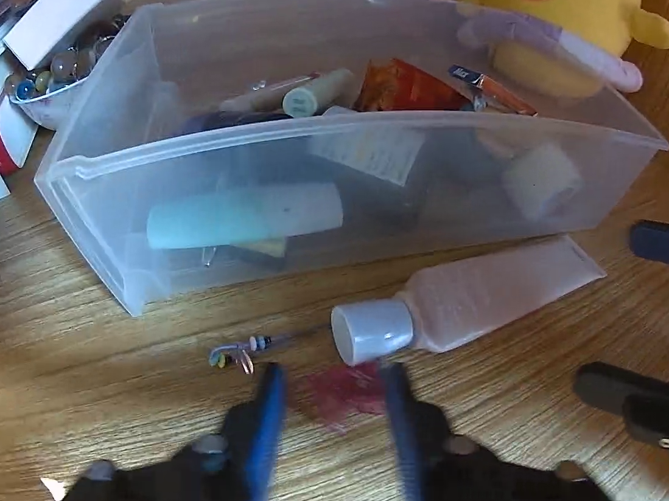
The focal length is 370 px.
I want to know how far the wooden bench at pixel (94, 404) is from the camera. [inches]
around 4.6 inches
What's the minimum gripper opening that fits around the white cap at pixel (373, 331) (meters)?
around 0.028 meters
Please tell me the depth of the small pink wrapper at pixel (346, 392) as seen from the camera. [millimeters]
around 128 millimeters
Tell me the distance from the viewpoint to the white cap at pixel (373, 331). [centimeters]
around 12.2 centimeters
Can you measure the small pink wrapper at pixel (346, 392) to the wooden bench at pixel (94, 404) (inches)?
around 3.9 inches
